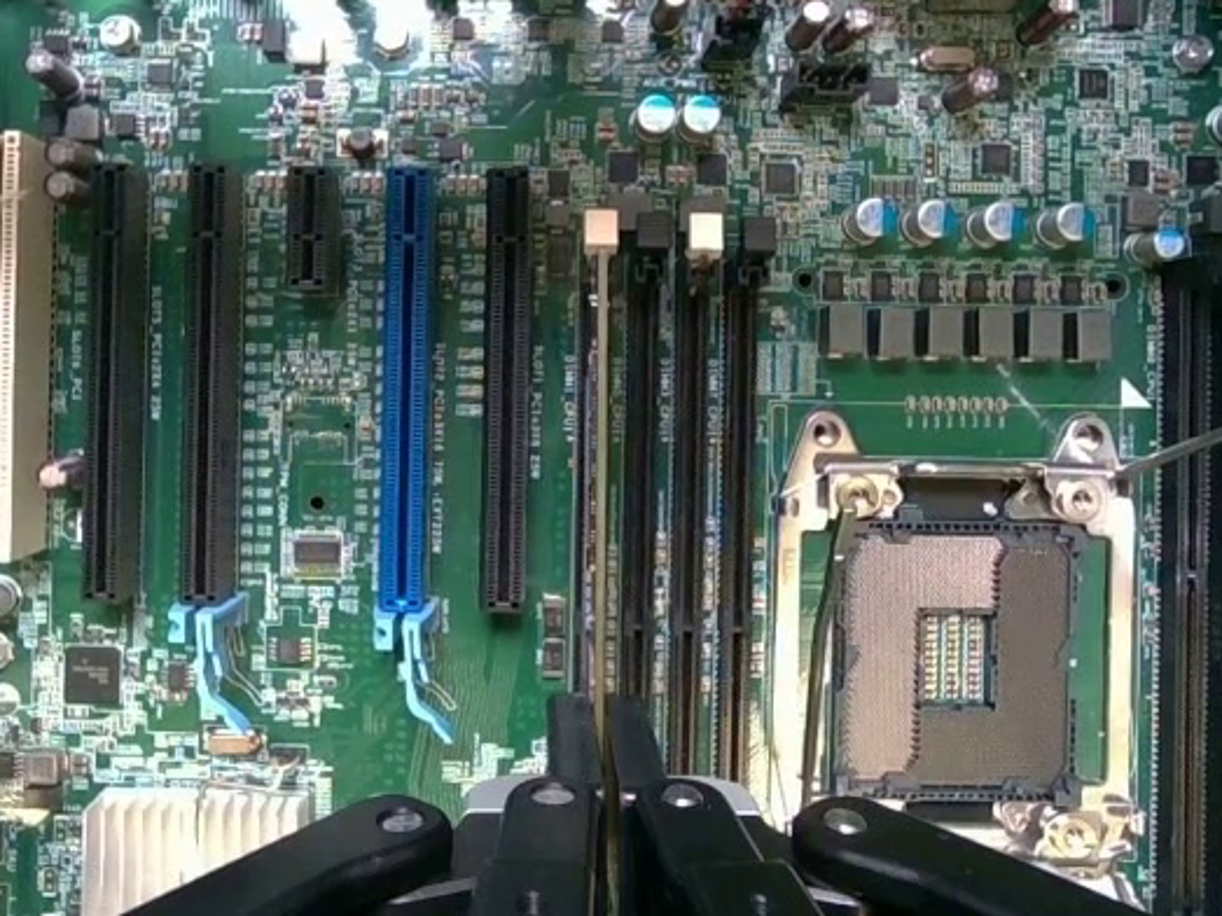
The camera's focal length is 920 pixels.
open gripper how much for the CPU socket?
a: 2.9cm
b: 8.7cm
c: 5.0cm
d: 15.0cm
Answer: c: 5.0cm
Where along the depth axis is the CPU socket, counting from the camera?
a: 19.3cm
b: 9.6cm
Answer: a: 19.3cm
How far away does the ram sit from the point where this was shot?
a: 19.4cm
b: 29.0cm
Answer: a: 19.4cm
